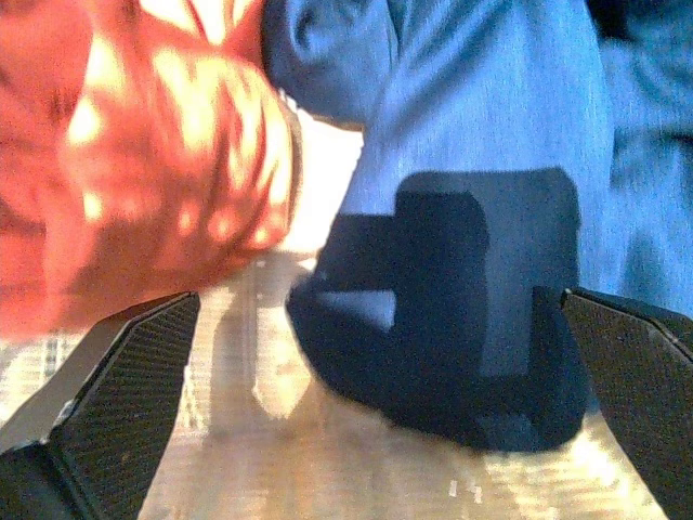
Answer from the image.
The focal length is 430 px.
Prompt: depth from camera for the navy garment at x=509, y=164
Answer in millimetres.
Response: 120 mm

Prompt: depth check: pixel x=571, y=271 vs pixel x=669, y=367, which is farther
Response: pixel x=571, y=271

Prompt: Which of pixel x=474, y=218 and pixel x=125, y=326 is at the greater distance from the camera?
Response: pixel x=474, y=218

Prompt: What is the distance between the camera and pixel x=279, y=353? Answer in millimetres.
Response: 155 mm

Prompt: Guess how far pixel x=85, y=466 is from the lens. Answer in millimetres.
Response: 60 mm

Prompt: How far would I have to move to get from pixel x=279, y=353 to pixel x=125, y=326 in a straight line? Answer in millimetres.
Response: 81 mm

